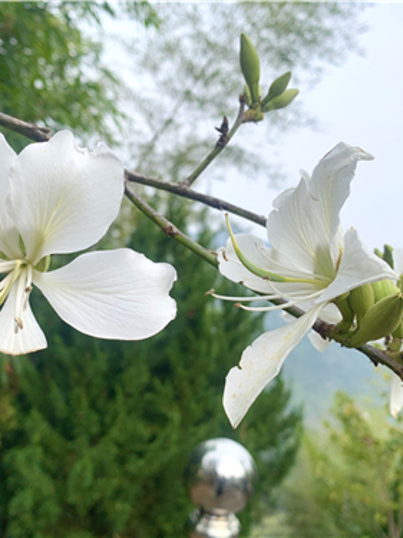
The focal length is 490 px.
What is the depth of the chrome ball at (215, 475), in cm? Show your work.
Endpoints: (220, 437), (220, 510)
Physical size: about 12.1 cm
Size in the image = 510 - 437 = 73 px
Distance = focal length * physical size / size in the image = 490 * 12.1 / 73 = 81.2 cm
